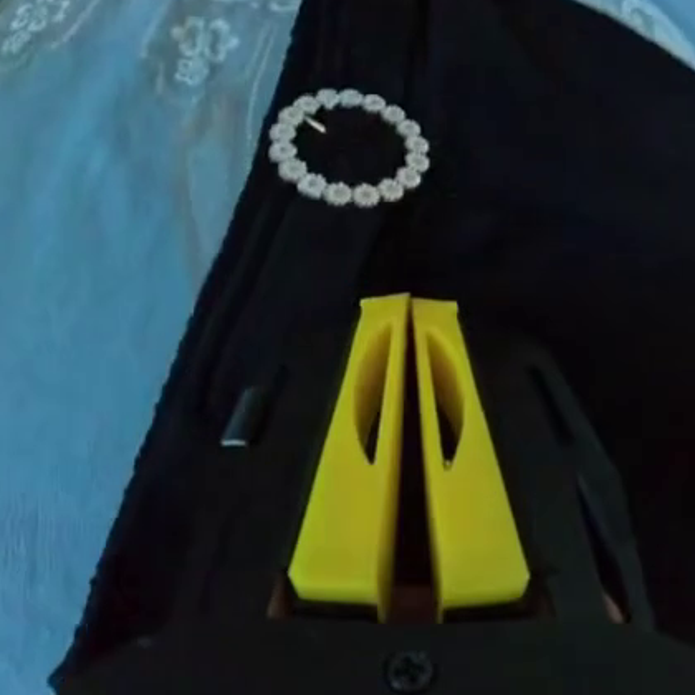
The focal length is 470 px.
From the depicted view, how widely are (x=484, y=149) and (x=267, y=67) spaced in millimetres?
129

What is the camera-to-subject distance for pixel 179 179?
201mm

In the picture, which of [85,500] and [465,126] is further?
[465,126]

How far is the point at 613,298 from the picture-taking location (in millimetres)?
215

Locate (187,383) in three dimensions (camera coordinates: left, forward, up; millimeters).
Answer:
(62, 175, -14)

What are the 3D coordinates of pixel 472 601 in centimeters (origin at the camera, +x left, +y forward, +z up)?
(-1.8, 6.2, -3.8)

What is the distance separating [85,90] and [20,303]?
0.12 metres

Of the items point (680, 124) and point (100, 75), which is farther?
point (680, 124)

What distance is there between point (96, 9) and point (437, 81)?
0.21 m

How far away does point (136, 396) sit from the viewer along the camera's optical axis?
0.17 m

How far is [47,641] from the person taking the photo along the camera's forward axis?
5.45 inches

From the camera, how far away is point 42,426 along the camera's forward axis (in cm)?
16.1

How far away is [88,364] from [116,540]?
0.221 ft

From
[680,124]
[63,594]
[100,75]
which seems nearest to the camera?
[63,594]

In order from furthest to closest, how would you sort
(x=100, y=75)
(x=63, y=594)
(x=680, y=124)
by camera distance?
1. (x=680, y=124)
2. (x=100, y=75)
3. (x=63, y=594)

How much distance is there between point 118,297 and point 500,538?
172 mm

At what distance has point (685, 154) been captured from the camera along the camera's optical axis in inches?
10.90

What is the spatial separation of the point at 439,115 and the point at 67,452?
23.1 centimetres

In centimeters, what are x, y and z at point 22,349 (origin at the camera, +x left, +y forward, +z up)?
(13.3, 16.6, -0.3)

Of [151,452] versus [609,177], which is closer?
[151,452]

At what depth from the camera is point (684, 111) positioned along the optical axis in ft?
0.98

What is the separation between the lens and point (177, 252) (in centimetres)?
19.2

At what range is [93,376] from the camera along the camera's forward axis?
0.17m
